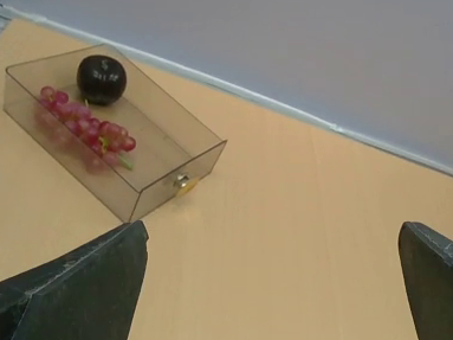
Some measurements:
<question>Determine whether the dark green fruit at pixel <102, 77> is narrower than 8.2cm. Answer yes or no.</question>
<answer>Yes.</answer>
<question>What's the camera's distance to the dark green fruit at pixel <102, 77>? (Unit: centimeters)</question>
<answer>Along the camera's viewing axis, the dark green fruit at pixel <102, 77> is 61.1cm out.</answer>
